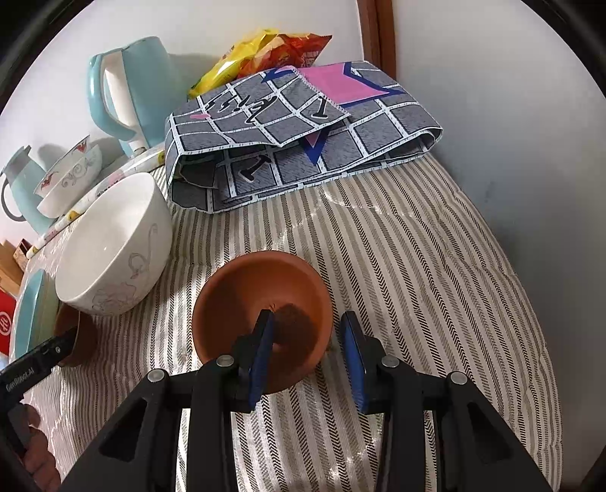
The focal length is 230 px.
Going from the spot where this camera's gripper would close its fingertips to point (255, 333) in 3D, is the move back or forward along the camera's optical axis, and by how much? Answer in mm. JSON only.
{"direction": "back", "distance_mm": 34}

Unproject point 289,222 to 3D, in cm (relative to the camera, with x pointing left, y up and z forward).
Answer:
(1.3, 2.5, 16.7)

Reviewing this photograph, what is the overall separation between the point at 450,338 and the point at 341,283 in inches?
2.92

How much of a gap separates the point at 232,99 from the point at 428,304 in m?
0.265

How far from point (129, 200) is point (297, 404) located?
0.205 m

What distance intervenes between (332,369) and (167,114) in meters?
0.373

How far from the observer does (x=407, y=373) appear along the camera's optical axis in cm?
6.7

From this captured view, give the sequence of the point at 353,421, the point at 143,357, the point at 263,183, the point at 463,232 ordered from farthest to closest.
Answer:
the point at 263,183, the point at 463,232, the point at 143,357, the point at 353,421

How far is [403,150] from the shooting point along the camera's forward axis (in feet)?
0.591

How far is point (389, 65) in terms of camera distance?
0.324m

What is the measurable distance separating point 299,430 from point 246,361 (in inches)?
2.19

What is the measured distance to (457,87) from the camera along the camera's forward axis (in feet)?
0.688

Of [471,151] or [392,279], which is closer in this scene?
[392,279]

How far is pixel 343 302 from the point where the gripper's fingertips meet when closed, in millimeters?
22

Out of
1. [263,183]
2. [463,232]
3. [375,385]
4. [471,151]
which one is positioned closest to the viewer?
[375,385]

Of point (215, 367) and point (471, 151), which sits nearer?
point (215, 367)

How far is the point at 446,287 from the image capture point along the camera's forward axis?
0.125 metres

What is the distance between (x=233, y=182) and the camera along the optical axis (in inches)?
7.13

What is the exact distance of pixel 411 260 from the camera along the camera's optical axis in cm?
13.9

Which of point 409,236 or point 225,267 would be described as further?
point 409,236

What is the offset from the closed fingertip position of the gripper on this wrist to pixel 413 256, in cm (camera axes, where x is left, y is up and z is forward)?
(-6.7, 3.7, 1.1)

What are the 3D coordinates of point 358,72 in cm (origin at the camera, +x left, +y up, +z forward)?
(-5.6, 20.6, 19.3)

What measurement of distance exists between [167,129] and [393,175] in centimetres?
23.1

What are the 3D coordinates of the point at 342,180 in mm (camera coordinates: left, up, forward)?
(-28, 64, 185)

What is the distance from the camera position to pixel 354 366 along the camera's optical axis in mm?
82

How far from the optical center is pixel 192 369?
0.386 ft

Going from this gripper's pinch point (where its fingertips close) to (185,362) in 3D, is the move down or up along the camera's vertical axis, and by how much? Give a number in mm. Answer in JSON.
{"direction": "down", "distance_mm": 29}
